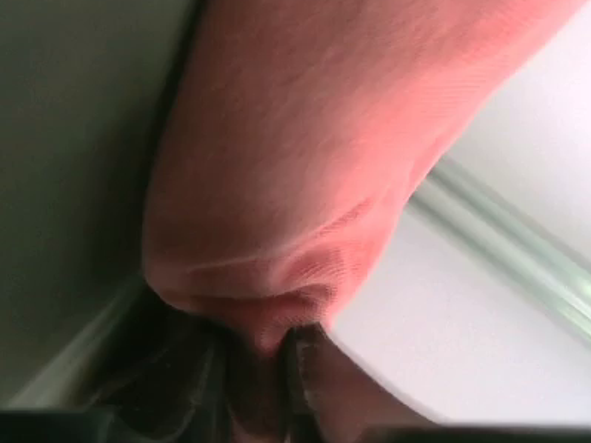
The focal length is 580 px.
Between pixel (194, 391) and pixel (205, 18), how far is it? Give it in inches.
2.7 inches.
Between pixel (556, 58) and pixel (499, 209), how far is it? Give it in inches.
4.7 inches.
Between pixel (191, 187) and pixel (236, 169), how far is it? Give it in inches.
0.4 inches.
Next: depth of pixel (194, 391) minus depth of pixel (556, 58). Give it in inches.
-8.3 inches.
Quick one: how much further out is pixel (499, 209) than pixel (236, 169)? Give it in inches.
10.5 inches.
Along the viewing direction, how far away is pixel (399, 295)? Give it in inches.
14.4 inches.
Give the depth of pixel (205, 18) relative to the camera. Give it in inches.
4.3 inches.
